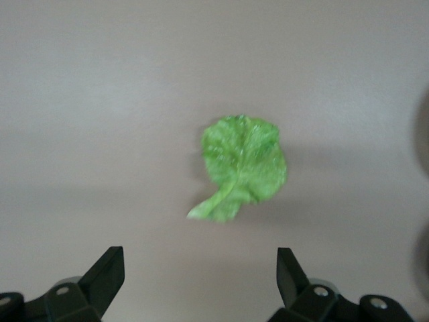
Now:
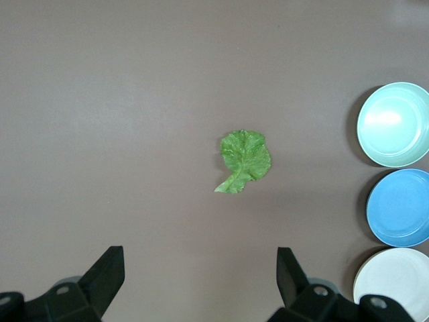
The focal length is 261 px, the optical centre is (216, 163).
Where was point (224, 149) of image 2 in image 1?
[209, 146]
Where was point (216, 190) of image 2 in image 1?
[189, 215]
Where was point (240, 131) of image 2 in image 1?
[239, 118]
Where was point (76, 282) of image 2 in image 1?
on the gripper
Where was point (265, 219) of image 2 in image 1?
[268, 263]
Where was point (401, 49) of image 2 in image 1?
out of view
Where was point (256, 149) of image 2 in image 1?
[263, 151]
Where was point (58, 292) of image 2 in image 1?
on the gripper
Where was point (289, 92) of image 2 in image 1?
[328, 55]
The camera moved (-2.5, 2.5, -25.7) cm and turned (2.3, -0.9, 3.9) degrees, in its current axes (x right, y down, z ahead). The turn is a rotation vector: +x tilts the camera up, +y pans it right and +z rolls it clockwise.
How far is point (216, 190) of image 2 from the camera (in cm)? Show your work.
Match in image 1: (189, 215)
Lens distortion: small
With the camera's turn undone = (189, 215) rotated by (-2.3, 0.9, -3.9) degrees = (197, 227)
Parallax in y = 227 - 190 = 37 px
Pixels from centre = 227 - 163 = 64 px
Depth = (focal length * move down - pixels from centre * move ahead) / parallax = (261 * 2.5 - 64 * (-25.7)) / 37 = (652.5 - (-1644.8)) / 37 = 2297.3 / 37 = 62.1 cm
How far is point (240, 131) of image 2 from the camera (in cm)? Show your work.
Match in image 1: (239, 118)
Lens distortion: small
With the camera's turn undone = (239, 118) rotated by (-2.3, 0.9, -3.9) degrees = (240, 127)
Parallax in y = 127 - 131 = -4 px, too small to triangulate
Estimated depth ~ 61.4 cm
